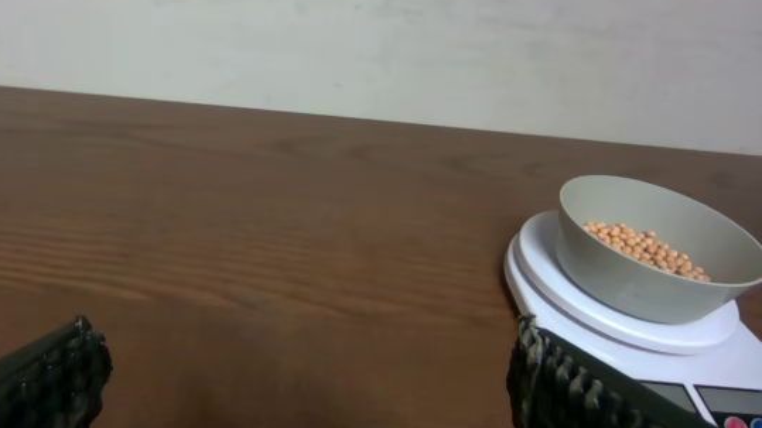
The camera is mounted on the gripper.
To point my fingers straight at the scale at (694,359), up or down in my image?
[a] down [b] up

a

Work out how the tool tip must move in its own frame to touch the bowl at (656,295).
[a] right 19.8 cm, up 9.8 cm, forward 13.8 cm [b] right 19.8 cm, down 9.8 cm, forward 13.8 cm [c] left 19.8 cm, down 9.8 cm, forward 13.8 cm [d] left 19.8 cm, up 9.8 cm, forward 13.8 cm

b

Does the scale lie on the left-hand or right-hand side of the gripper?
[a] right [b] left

a

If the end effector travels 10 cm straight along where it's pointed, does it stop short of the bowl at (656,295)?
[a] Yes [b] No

a

